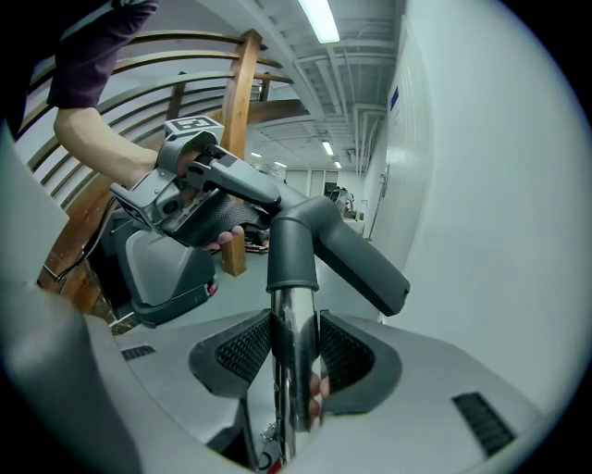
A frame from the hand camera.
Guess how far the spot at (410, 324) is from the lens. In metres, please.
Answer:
around 0.40 metres
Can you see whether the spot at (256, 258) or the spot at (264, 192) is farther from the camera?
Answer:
the spot at (256, 258)
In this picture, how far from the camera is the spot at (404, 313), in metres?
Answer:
around 0.47 metres
